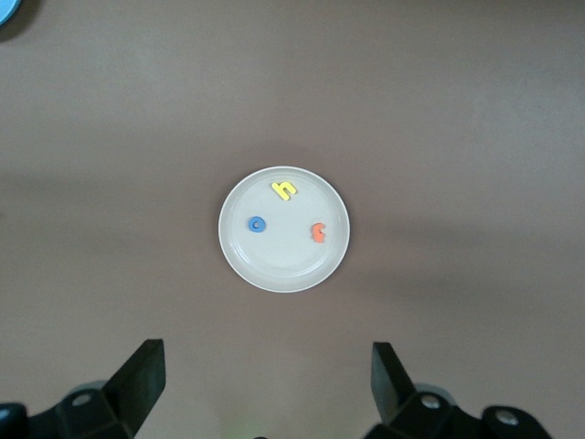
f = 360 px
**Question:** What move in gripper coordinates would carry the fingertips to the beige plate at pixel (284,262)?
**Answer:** Left: 0.1 inches, down: 2.1 inches and forward: 15.8 inches.

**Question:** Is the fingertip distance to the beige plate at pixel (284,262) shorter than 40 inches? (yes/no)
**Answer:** Yes.

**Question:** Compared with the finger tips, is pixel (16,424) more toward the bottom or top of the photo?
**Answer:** Bottom.

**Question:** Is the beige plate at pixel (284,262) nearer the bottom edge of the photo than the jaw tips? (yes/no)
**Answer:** No.

